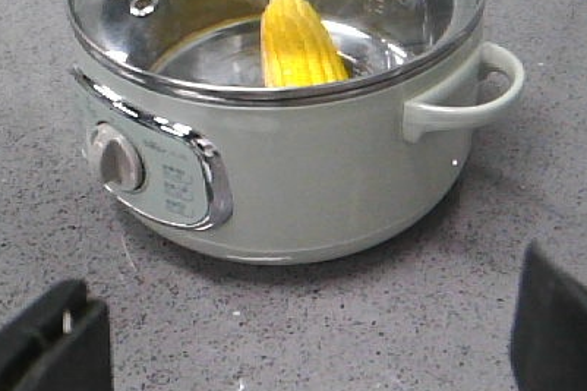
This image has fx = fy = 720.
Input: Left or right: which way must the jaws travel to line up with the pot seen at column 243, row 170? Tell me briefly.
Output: Easy: left.
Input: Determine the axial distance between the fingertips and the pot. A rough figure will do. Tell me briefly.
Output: Looks like 0.22 m.
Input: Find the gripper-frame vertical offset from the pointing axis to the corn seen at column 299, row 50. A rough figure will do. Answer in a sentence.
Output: It's 0.04 m down.
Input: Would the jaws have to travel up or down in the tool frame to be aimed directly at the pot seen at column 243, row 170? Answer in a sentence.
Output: Shift down.
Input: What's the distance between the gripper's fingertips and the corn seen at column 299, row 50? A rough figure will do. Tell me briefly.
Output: Estimated at 0.33 m.
